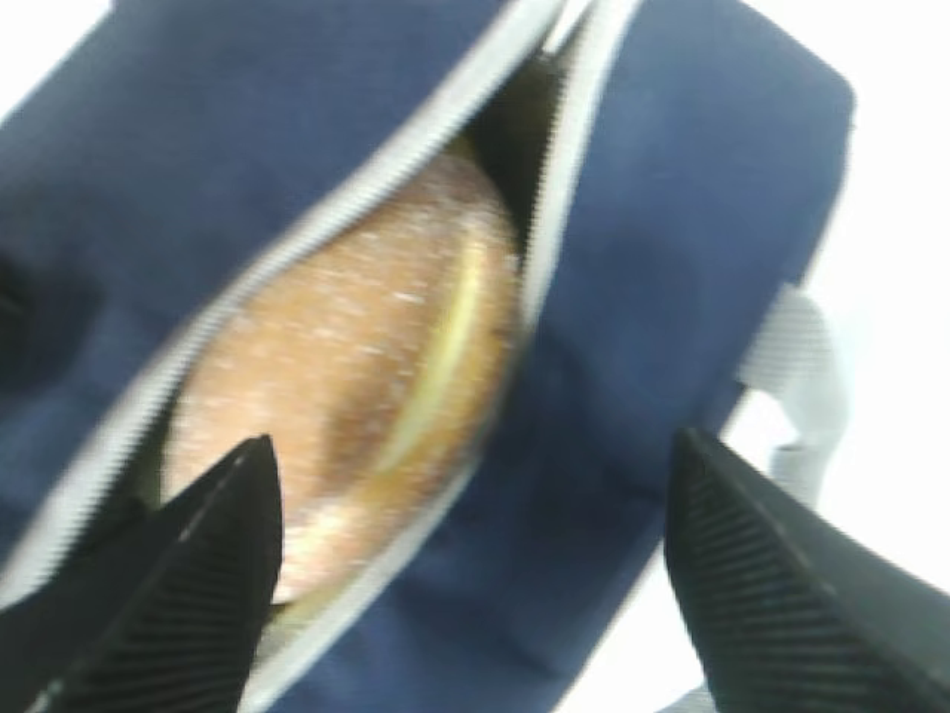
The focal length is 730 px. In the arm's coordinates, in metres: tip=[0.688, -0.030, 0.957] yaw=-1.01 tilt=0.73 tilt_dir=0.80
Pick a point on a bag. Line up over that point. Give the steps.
Bag: pixel (661, 196)
Where the gripper would land: (502, 492)
Error right in the image ≈ 0.036 m
Error up in the image ≈ 0.055 m
Image right, in the arm's axes = (cos(yaw), sin(yaw)) = (cos(-1.01), sin(-1.01)) = (0.532, -0.847)
Image up, in the arm's axes = (-sin(yaw), cos(yaw)) = (0.847, 0.532)
Move = error right × image right + error up × image up = 0.036 × (0.532, -0.847) + 0.055 × (0.847, 0.532) = (0.066, -0.001) m
New position = tip + move = (0.688, -0.030) + (0.066, -0.001) = (0.754, -0.031) m
Distance to move = √(0.066² + (-0.001)²) = 0.066 m
Lined up before the move (within 0.02 m)? 0.066 ≥ 0.02, so no
